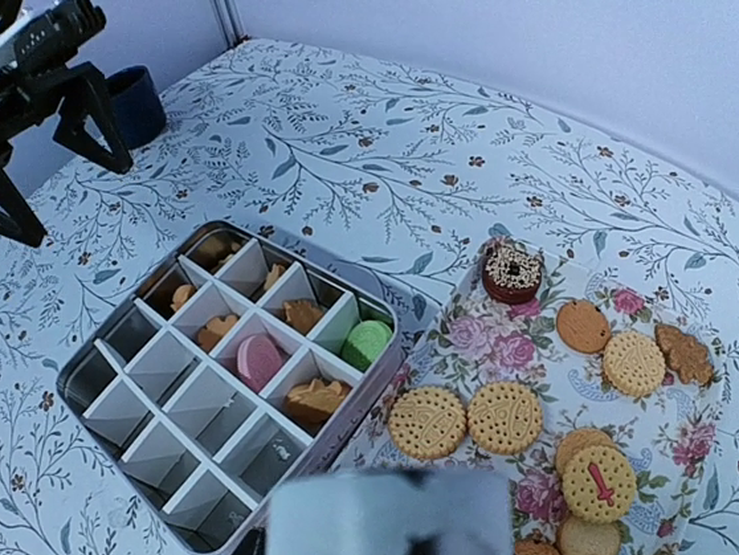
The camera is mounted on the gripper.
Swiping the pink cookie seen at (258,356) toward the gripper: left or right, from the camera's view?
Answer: right
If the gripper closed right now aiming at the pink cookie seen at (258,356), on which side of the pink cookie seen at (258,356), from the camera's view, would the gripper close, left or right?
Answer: right
